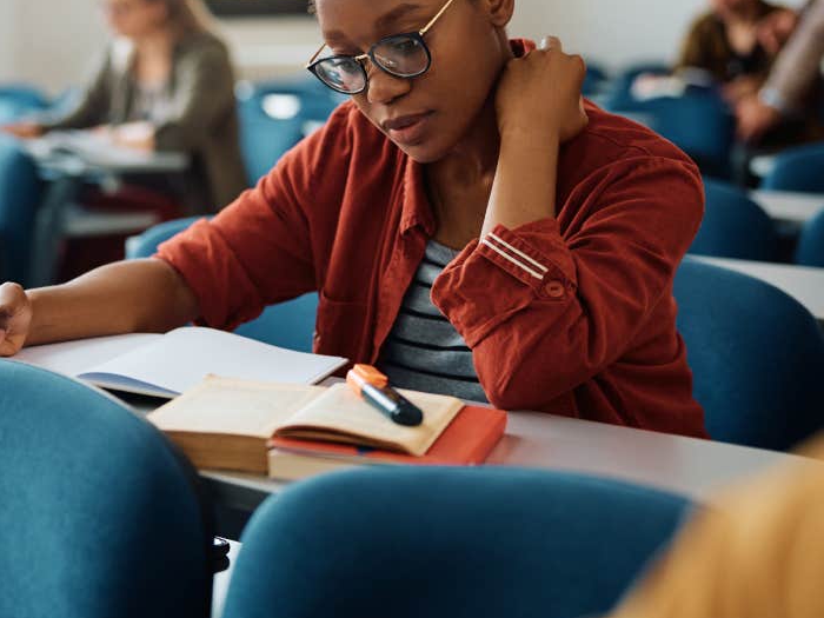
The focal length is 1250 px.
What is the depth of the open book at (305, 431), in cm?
112.5
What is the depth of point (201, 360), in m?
1.396
